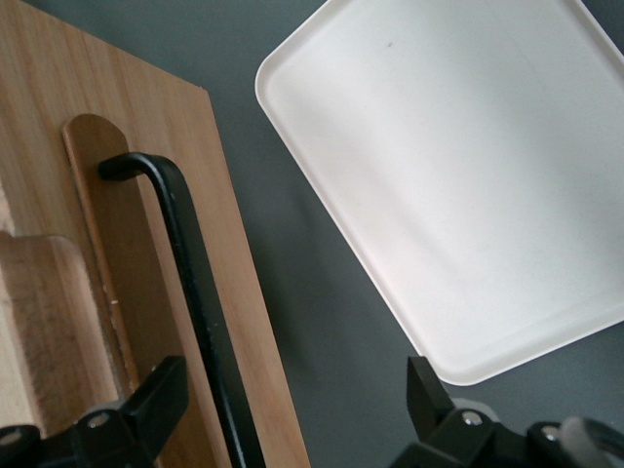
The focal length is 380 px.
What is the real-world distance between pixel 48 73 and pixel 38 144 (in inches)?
1.26

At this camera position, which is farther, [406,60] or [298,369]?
[298,369]

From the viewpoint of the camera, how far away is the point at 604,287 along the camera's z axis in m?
0.320

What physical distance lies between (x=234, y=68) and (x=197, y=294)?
34.5 centimetres

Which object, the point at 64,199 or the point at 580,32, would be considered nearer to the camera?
the point at 64,199

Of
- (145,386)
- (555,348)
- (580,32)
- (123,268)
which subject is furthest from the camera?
(555,348)

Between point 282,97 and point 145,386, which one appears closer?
point 145,386

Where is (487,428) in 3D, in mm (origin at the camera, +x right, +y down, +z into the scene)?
(42, 48, 92)

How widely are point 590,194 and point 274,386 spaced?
0.988 ft

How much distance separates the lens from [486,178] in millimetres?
341

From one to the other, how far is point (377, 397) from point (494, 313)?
0.151 metres

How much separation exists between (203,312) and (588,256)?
332 mm

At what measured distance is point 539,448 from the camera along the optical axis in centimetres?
8.5

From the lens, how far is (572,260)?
1.068 ft

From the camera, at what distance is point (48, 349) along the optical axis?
12.2cm

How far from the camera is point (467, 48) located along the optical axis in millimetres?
335

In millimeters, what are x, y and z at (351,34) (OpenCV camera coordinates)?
(34, -196, 367)

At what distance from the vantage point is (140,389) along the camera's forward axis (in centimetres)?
11.7

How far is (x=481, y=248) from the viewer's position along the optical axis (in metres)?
0.349

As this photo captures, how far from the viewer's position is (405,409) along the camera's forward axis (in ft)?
1.283

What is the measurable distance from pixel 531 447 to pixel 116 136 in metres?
0.181

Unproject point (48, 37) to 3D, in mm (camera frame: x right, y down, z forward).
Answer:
(-104, -77, 145)

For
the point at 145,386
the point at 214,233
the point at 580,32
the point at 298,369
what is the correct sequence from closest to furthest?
the point at 145,386 < the point at 214,233 < the point at 580,32 < the point at 298,369
